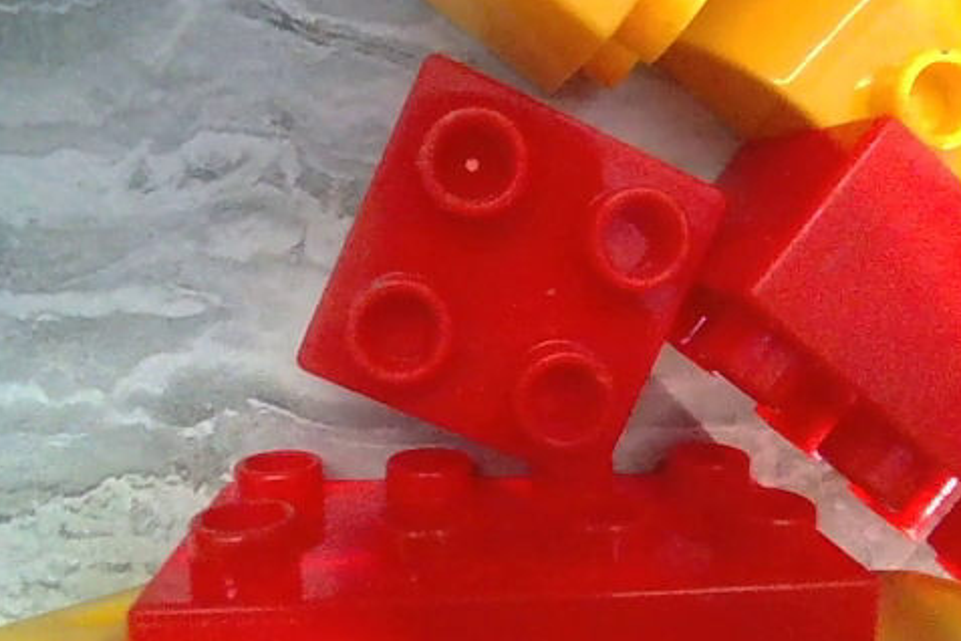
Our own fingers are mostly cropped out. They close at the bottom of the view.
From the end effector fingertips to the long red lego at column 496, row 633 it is 0.028 m.
